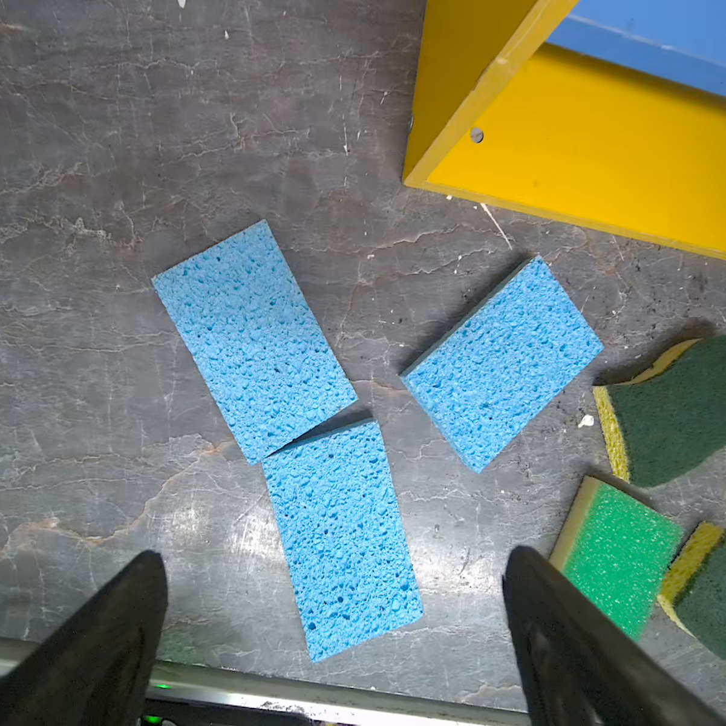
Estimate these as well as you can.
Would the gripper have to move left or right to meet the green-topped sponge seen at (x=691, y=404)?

right

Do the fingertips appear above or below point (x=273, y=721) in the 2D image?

Above.

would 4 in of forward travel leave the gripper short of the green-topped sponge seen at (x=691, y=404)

yes

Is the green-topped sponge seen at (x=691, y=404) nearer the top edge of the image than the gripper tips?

Yes.

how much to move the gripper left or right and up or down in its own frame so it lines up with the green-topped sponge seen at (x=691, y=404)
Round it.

Right by 0.24 m / down by 0.07 m.

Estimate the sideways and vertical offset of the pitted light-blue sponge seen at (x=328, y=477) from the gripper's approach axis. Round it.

Left by 0.01 m / down by 0.09 m.

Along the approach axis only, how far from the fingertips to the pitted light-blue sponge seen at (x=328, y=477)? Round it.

About 0.13 m.

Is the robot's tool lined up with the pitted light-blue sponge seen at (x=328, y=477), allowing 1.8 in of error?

no

